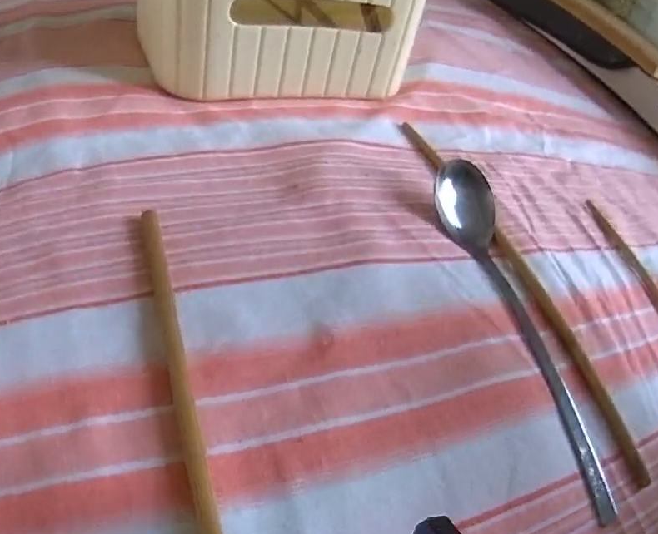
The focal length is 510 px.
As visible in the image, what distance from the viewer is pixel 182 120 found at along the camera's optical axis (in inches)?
10.19

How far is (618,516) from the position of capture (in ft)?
0.555

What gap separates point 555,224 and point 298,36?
0.587 ft

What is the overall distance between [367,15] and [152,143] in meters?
0.147

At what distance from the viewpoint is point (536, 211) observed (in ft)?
0.954

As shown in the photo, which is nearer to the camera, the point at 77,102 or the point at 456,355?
the point at 456,355

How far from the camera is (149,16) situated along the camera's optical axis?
0.273m

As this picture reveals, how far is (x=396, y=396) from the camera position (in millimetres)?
177

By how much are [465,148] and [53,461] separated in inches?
11.16

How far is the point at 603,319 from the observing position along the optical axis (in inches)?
9.66

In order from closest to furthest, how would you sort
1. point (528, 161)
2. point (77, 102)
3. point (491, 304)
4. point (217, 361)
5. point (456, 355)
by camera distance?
1. point (217, 361)
2. point (456, 355)
3. point (491, 304)
4. point (77, 102)
5. point (528, 161)

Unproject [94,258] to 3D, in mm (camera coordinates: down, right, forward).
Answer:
(-6, -89, 183)

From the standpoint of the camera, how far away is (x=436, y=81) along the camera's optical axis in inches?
14.54

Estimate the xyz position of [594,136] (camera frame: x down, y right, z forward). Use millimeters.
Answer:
(-126, 244, 414)

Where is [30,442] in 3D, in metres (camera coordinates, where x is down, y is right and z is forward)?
(0.051, -0.089, 0.130)

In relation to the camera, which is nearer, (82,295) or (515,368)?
(82,295)

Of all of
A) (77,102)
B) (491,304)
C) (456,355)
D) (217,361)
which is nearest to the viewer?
(217,361)

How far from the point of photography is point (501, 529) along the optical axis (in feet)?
0.503

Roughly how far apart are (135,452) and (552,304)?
195 millimetres

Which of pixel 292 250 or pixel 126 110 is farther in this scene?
pixel 126 110

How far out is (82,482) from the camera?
0.127 m

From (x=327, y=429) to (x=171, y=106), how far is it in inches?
7.73

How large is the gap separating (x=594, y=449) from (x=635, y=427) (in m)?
0.037
